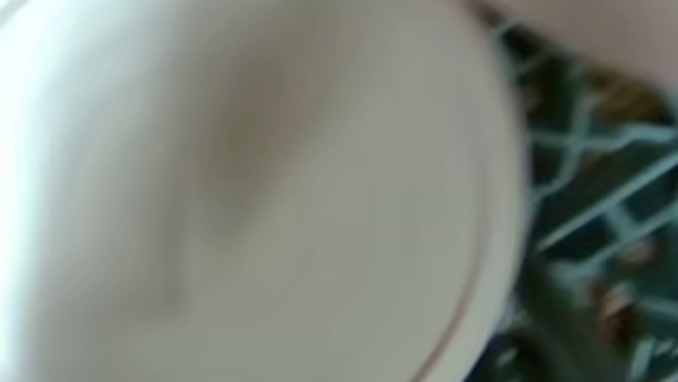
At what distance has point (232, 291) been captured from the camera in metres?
0.120

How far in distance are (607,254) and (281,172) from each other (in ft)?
0.404

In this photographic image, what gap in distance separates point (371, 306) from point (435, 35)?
41mm

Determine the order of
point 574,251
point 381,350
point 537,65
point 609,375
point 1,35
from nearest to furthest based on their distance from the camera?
1. point 1,35
2. point 381,350
3. point 609,375
4. point 537,65
5. point 574,251

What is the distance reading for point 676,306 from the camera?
202 mm

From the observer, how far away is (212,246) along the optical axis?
0.387ft

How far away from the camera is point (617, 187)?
0.688 ft

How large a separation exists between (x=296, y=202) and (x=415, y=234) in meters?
0.018

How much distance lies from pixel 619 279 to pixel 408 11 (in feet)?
0.404

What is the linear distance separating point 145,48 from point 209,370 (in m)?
0.049

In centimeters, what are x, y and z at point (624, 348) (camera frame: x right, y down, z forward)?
(7.2, 4.0, 22.4)

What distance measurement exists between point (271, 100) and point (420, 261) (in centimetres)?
3.3

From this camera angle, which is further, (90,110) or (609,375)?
(609,375)

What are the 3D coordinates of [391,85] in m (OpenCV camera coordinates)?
(0.007, -0.015, 0.116)

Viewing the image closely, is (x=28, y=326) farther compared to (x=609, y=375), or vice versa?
(x=609, y=375)

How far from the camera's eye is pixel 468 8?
11.8 centimetres

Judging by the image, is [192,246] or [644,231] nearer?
[192,246]

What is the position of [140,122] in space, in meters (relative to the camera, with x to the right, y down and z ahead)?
(-0.028, -0.010, 0.111)

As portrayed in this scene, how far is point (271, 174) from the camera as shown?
11.7 cm

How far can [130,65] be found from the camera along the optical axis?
0.356 ft

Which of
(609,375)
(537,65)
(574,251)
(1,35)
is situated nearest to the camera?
(1,35)

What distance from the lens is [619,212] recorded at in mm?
211

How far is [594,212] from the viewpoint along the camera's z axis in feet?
0.689
